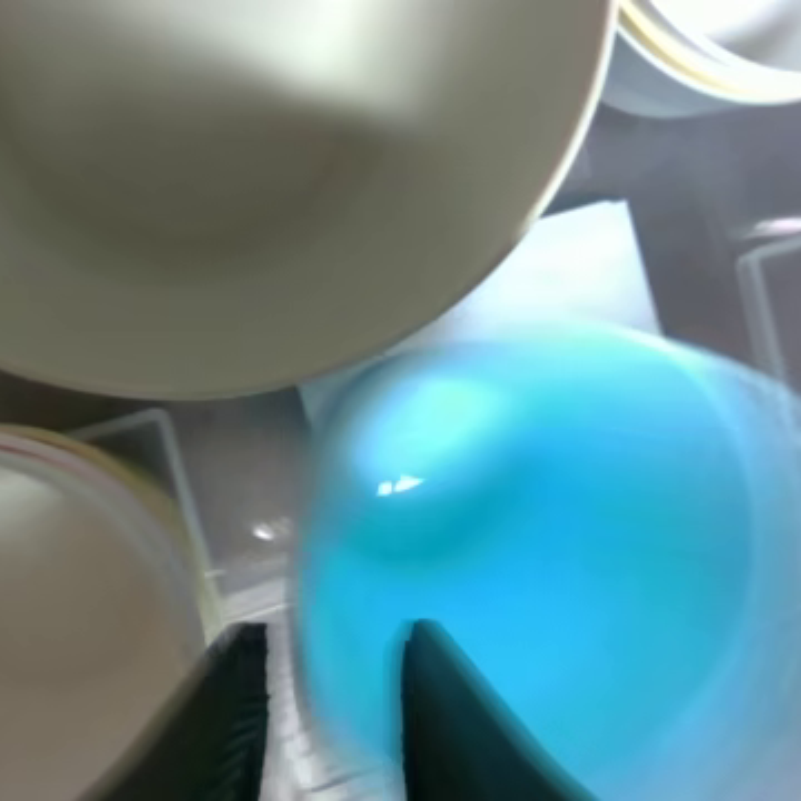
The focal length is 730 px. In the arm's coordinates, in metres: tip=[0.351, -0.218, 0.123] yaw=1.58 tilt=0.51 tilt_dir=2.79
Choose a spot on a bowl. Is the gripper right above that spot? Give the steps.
Bowl: at (165, 196)
Going straight down, the gripper lands at: (234, 518)
Gap right in the picture ≈ -0.021 m
Gap up in the picture ≈ 0.089 m
Picture right, in the arm's axes = (cos(yaw), sin(yaw)) = (cos(1.58), sin(1.58)) = (-0.009, 1.000)
Picture up, in the arm's axes = (-sin(yaw), cos(yaw)) = (-1.000, -0.009)
Move = gap right · picture right + gap up · picture up = -0.021 · (-0.009, 1.000) + 0.089 · (-1.000, -0.009) = (-0.089, -0.022) m
Goal = tip + move = (0.351, -0.218) + (-0.089, -0.022) = (0.262, -0.240) m
Distance to move = √((-0.089)² + (-0.022)²) = 0.092 m
Lined up (within 0.02 m)? 0.092 ≥ 0.02, so no
